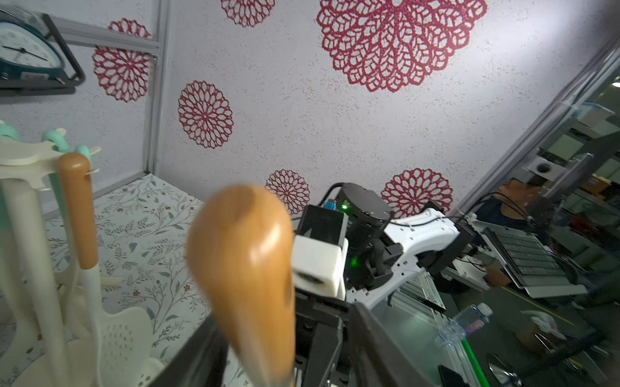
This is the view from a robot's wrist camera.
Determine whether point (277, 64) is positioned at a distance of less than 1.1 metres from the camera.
Yes.
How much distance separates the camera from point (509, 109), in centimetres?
53.6
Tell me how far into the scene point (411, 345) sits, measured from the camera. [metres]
0.689
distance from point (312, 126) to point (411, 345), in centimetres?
72.2
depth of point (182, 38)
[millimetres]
646
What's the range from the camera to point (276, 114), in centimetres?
67.6
